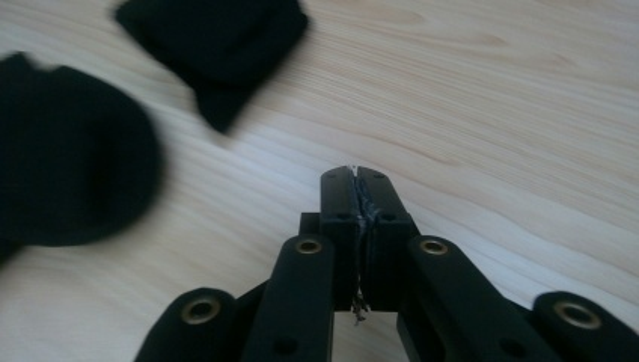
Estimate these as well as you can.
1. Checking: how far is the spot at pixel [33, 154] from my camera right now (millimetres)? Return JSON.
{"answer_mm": 144}
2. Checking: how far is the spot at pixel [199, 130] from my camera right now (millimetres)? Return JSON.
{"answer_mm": 164}
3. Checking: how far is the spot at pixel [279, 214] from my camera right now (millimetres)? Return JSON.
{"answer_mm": 142}
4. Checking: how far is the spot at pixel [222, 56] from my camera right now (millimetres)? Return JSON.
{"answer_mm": 165}
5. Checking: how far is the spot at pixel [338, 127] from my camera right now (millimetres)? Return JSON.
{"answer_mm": 164}
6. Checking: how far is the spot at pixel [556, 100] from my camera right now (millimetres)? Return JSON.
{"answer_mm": 172}
